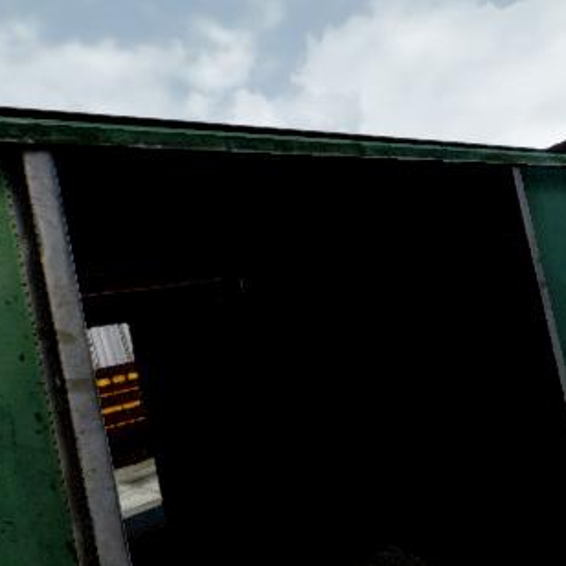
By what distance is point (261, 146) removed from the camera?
2.35m

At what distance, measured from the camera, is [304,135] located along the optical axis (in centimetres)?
256

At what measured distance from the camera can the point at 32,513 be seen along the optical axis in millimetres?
1773

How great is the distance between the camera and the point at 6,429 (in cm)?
178

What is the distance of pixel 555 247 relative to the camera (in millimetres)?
3552

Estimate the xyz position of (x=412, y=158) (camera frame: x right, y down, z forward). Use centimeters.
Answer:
(65, -61, 283)

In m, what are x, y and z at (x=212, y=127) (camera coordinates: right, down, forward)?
(-0.25, -0.59, 2.32)

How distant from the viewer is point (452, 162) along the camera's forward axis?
10.1ft

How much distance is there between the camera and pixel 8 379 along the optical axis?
1811 millimetres

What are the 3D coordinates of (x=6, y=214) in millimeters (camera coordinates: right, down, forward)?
(-798, -205, 1897)

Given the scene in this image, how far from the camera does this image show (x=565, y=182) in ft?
12.4

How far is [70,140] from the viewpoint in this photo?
1961mm
